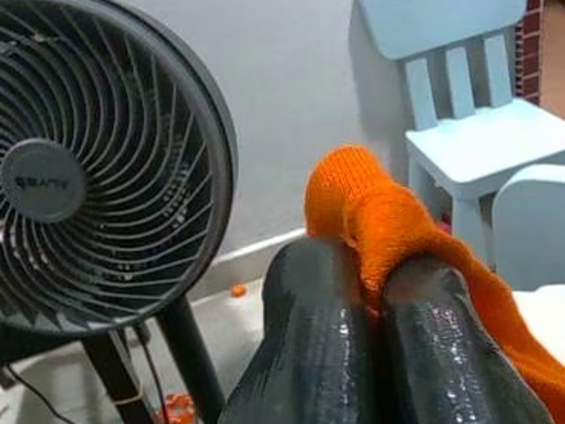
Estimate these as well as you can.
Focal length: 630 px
1. From this vantage point, how far off is the surface at (432, 75)? No need to be exact.
4 feet
2. Under 9.9 feet from the camera, the surface at (424, 153)? Write 1 for yes and 0 for no.
1
3. Need depth of the surface at (382, 9) from the camera. No need to be exact.
4 feet
